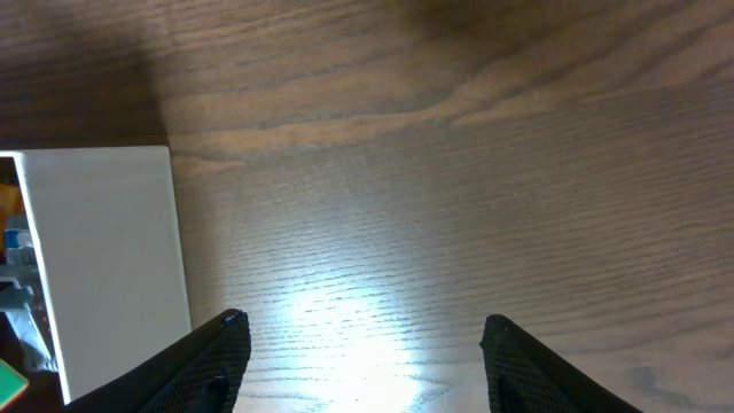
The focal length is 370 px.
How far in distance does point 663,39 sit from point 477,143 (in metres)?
0.119

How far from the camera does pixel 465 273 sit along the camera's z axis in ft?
0.815

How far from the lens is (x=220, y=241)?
0.261m

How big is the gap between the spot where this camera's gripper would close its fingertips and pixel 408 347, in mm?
181

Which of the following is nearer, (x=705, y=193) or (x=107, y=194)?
(x=107, y=194)

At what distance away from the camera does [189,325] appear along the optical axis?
27.0 centimetres

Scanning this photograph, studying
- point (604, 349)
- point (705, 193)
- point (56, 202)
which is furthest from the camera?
point (604, 349)

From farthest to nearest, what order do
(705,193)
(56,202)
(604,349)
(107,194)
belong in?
(604,349) → (705,193) → (107,194) → (56,202)

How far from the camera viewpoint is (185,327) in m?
0.265

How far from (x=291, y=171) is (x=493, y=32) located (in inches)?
5.98

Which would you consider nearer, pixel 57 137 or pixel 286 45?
pixel 286 45

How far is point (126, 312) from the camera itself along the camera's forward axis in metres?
0.211

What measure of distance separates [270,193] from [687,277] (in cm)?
27.5

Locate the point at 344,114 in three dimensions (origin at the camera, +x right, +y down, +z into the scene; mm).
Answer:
(-12, -58, 238)

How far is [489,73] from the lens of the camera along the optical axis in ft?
0.742

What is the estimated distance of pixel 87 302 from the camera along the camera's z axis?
186mm

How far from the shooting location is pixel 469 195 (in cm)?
24.0

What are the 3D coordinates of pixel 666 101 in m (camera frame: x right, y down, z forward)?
(0.180, -0.061, 0.219)

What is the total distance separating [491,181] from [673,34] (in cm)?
13.1

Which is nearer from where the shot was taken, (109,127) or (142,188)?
(142,188)

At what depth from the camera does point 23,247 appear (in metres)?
0.225

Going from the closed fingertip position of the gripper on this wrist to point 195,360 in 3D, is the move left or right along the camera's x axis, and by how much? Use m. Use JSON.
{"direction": "left", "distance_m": 0.030}

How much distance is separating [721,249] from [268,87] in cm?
30.3

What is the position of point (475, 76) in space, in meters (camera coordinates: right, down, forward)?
(0.068, -0.079, 0.227)

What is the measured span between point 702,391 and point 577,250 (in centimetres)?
12.9

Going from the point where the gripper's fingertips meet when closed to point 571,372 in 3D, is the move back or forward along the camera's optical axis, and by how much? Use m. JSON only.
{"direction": "back", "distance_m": 0.030}

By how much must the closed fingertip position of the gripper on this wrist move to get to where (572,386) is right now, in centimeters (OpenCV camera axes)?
(3.4, -0.5, -3.5)
